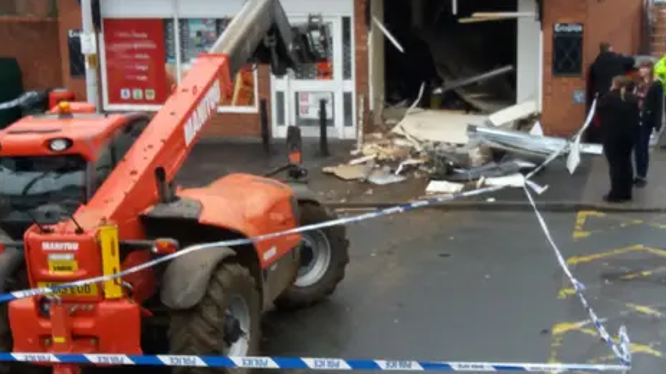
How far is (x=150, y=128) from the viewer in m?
9.58

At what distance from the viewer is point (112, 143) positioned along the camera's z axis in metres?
9.35

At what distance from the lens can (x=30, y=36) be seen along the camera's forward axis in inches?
836

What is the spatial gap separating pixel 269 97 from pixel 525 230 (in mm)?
7154

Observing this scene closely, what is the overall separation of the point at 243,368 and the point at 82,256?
5.20ft

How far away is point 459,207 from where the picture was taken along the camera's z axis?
15405 mm

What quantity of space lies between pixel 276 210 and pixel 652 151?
31.6 feet

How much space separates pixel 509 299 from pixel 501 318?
2.02 ft

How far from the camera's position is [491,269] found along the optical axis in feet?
41.0

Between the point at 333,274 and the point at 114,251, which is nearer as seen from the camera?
the point at 114,251

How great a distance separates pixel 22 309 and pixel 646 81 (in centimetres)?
1223

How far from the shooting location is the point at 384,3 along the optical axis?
2163 centimetres

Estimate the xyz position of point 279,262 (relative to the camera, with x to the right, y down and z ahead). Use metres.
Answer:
(-0.47, 0.66, 10.14)

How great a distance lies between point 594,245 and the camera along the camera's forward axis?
13.3 meters

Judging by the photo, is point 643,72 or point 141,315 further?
point 643,72

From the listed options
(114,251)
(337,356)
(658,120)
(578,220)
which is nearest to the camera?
(114,251)

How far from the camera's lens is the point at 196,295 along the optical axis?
27.9 ft

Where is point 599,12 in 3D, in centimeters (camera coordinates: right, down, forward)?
(466, -306, 2026)

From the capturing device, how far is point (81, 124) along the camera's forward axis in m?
9.32

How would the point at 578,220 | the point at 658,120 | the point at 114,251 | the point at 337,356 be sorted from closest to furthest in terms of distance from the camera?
the point at 114,251, the point at 337,356, the point at 578,220, the point at 658,120

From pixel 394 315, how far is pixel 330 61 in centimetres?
934

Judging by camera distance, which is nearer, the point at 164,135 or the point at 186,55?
the point at 164,135

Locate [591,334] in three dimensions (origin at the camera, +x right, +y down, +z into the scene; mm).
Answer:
(2309, 1315, 10261)
